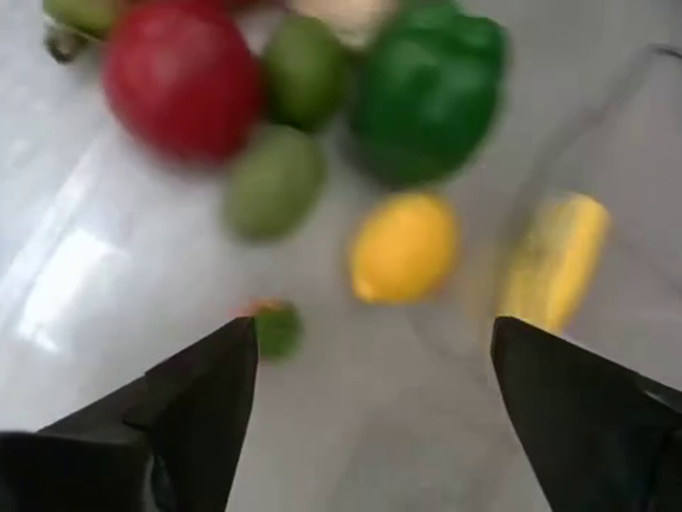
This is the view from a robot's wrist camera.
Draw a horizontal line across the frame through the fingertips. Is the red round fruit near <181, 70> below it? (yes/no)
No.

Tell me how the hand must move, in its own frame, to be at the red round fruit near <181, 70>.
Go 71 mm left, 64 mm up and 100 mm forward.

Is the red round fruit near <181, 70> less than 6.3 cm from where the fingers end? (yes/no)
no

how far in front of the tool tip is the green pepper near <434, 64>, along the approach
116 mm more.

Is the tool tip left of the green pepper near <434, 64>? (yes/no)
yes

